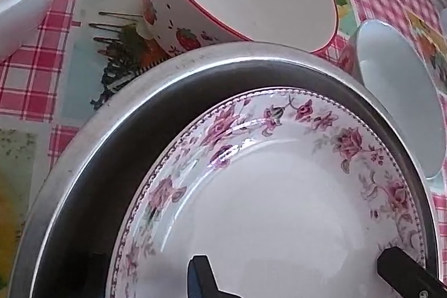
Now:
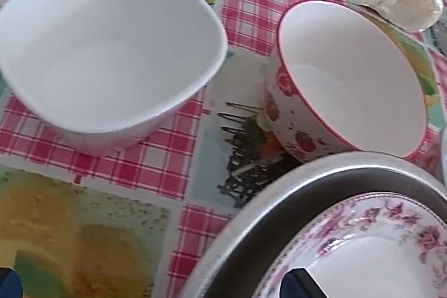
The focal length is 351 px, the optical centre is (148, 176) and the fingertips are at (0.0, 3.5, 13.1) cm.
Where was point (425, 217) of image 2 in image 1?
[342, 118]
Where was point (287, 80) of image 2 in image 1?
out of view
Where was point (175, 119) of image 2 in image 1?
[40, 35]
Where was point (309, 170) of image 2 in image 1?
[186, 62]
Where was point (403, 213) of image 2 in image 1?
[314, 113]
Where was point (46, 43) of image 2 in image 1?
out of view
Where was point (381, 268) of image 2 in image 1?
[296, 182]
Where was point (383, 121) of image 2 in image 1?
[288, 21]
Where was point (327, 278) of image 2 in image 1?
[229, 198]
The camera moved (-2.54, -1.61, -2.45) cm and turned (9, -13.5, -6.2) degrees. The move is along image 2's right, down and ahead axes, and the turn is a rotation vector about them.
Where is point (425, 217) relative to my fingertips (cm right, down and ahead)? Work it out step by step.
Match in image 1: (342, 118)
Lens distortion: too large to triangulate
Depth by eye ≈ 15.0 cm
Right of the camera ≈ 15.5 cm
Down from the camera ≈ 2.3 cm
From the fingertips = (right, down, depth) - fingertips = (15.5, 2.3, 15.0) - (0.0, 3.5, 13.1) = (15.5, -1.2, 1.9) cm
Between the fingers? no
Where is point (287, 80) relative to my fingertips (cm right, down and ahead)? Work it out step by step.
Match in image 1: out of view, so can't triangulate
Depth by eye ≈ 16.3 cm
Right of the camera ≈ 7.0 cm
Down from the camera ≈ -4.9 cm
From the fingertips = (right, down, depth) - fingertips = (7.0, -4.9, 16.3) - (0.0, 3.5, 13.1) = (7.0, -8.4, 3.2) cm
Between the fingers? no
